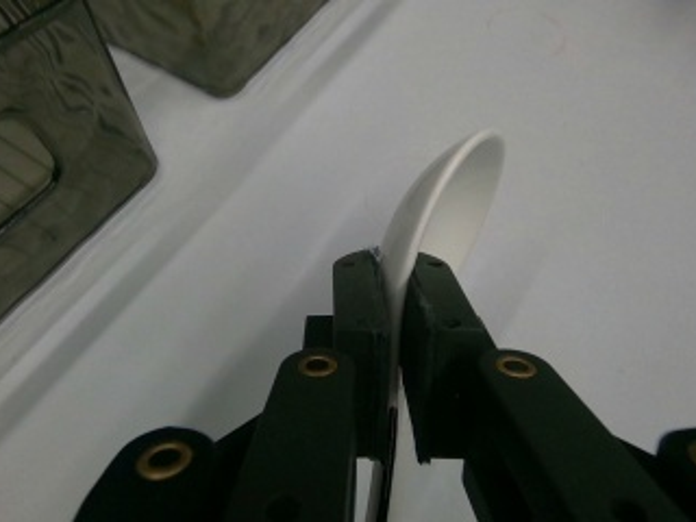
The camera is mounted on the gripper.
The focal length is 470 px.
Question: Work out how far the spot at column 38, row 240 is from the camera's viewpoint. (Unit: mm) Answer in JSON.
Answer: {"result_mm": 156}

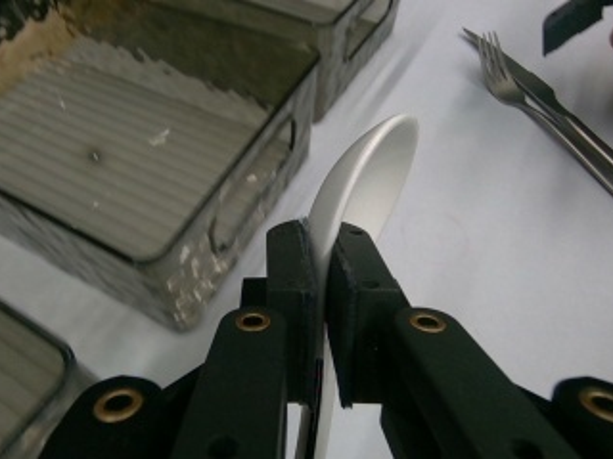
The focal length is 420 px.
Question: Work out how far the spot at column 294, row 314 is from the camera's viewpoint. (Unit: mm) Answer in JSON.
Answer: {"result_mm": 78}

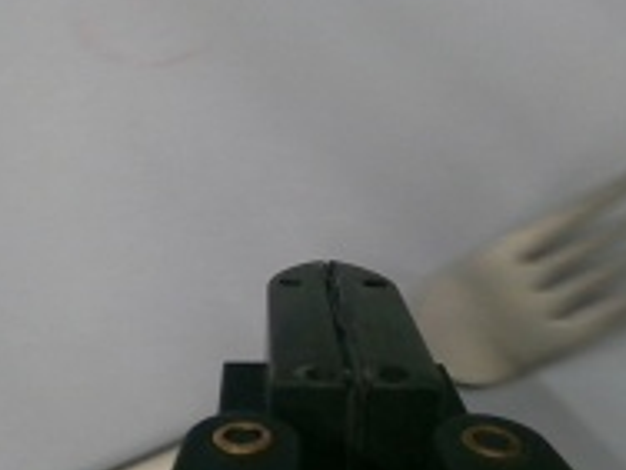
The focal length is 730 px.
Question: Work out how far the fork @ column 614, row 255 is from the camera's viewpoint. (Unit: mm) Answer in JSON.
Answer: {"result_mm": 138}

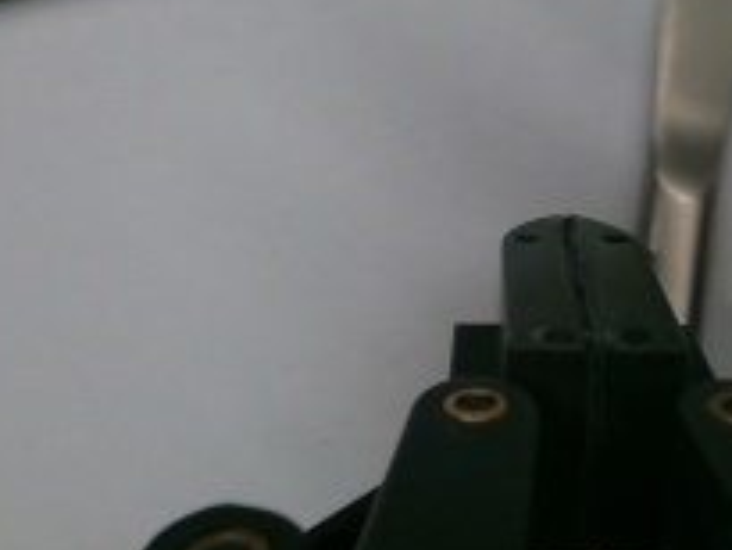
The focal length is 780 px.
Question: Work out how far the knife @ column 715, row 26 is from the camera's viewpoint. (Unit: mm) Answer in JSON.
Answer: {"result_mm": 112}

